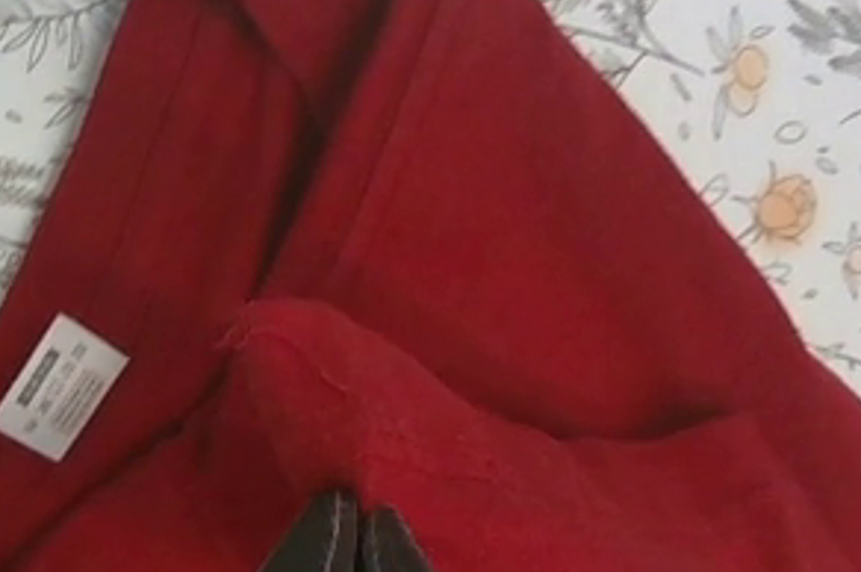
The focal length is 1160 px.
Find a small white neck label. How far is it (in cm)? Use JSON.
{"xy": [75, 367], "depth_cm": 23.1}
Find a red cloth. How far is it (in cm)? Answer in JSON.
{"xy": [390, 255], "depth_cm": 25.1}
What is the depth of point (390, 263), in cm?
25.1
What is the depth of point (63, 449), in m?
0.234
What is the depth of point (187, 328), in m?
0.241
